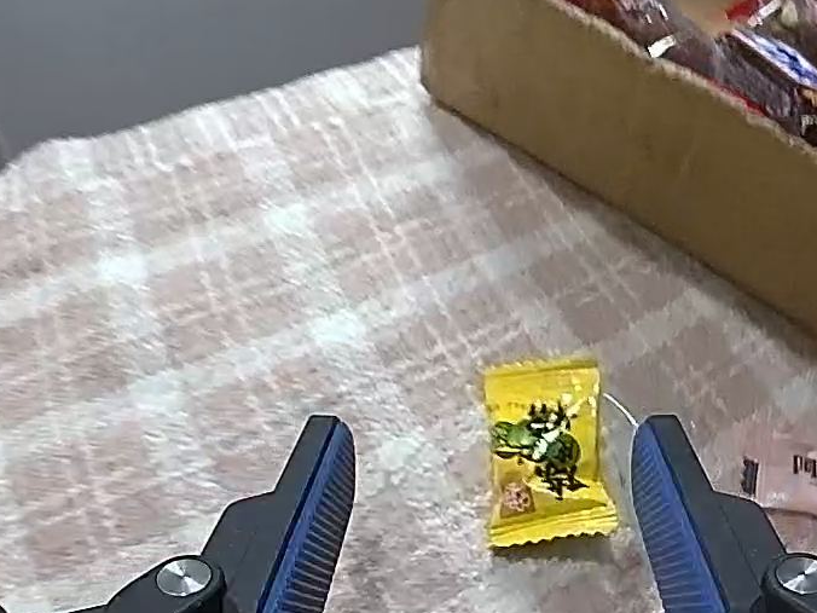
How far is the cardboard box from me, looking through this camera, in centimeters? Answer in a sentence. The depth is 17.5 centimeters.
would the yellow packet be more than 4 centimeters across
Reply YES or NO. NO
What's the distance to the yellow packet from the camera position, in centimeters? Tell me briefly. About 16.7 centimeters.
